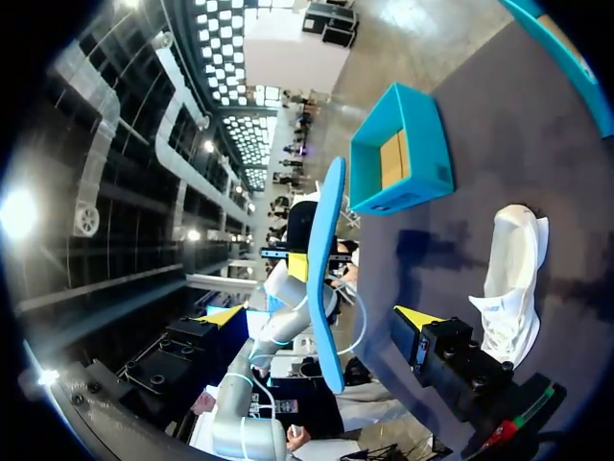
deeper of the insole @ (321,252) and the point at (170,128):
the point at (170,128)
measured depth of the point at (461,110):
0.3m
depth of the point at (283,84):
4.9m
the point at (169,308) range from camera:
4.7m
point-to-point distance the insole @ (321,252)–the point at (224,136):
8.7m
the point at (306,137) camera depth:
7.2m
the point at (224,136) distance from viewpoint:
6.8m
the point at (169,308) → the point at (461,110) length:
7.2m
